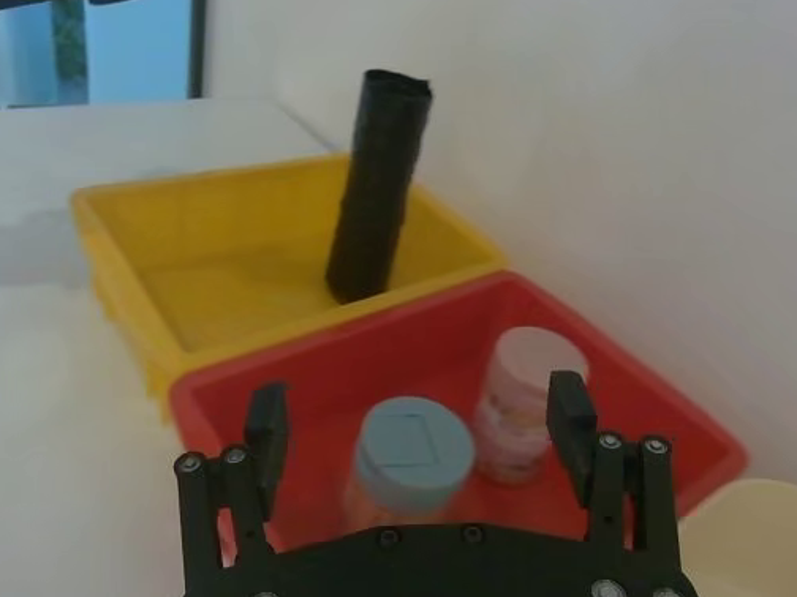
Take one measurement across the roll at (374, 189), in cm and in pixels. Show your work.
Real size ≈ 3.9 cm
Edge pixels: (347, 184), (406, 195)
Size in the image = √((406 − 347)² + (195 − 184)²) = 60 px
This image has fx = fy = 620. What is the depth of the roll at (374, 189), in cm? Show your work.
Depth = focal length × real size ÷ size in the image = 620 × 3.9 ÷ 60 = 40.3 cm
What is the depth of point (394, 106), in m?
0.363
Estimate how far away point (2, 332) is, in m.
0.376
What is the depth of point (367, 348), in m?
0.348
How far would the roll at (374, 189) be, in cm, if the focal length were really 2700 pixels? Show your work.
Depth = focal length × real size ÷ size in the image = 2700 × 3.9 ÷ 60 = 175.5 cm
